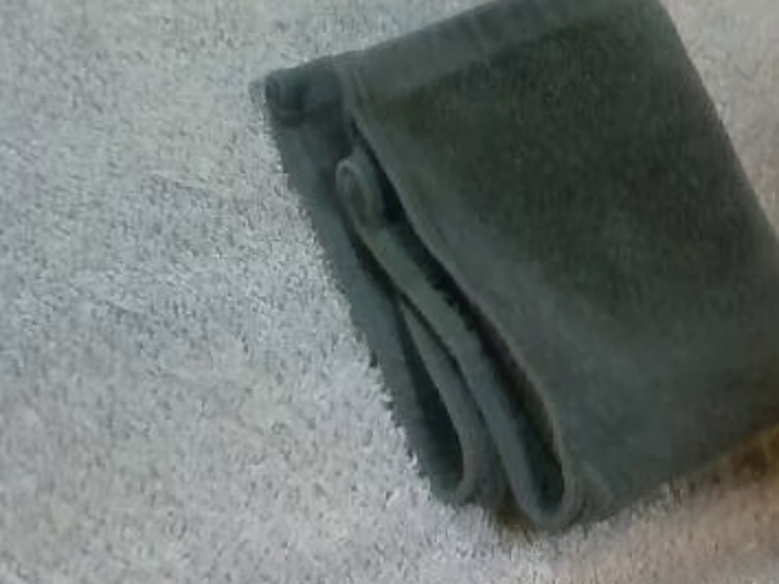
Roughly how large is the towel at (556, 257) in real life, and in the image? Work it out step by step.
Physical size ≈ 13.0 cm
Opposite edges: (448, 20), (660, 484)
Apparent size = sqrt((660 - 448)^2 + (484 - 20)^2) = 510 px
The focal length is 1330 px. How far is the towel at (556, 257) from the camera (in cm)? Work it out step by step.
Depth = focal length * physical size / apparent size = 1330 * 13.0 / 510 = 33.9 cm
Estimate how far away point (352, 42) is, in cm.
33.9
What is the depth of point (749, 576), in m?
0.35
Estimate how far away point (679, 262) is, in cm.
35.7
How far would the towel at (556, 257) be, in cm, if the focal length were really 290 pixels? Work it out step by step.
Depth = focal length * physical size / apparent size = 290 * 13.0 / 510 = 7.4 cm
